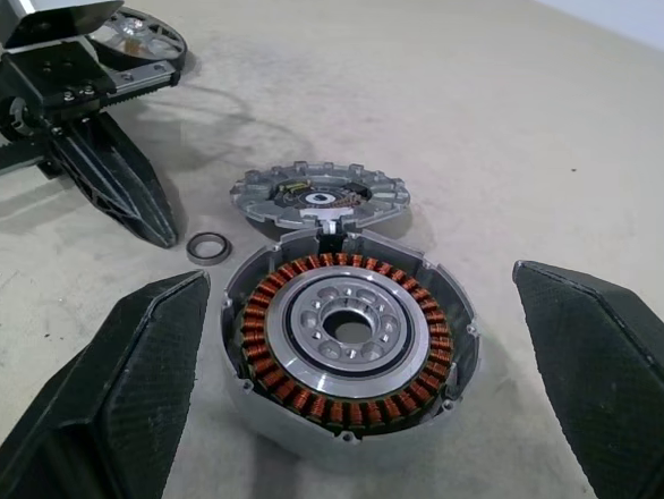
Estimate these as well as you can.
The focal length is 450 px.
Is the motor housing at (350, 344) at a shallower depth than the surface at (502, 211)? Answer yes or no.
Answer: yes
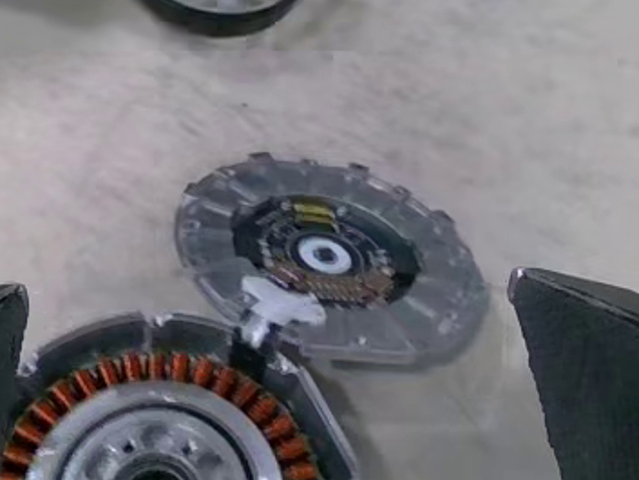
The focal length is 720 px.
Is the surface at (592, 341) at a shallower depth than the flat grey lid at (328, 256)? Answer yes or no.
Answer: yes
